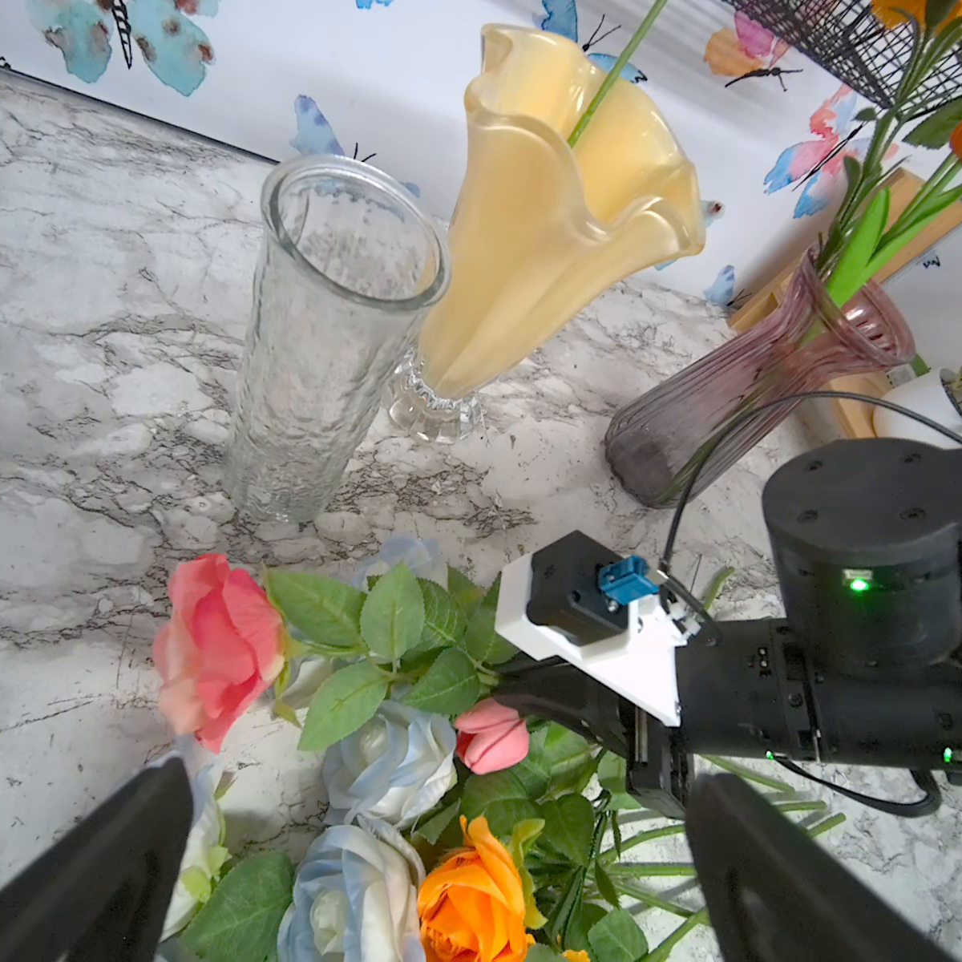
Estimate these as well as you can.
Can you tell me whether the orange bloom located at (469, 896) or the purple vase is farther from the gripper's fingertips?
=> purple vase
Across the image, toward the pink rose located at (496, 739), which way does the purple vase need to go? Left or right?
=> left
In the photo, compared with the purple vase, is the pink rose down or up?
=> down
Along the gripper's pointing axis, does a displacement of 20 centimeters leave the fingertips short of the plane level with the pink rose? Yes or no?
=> no
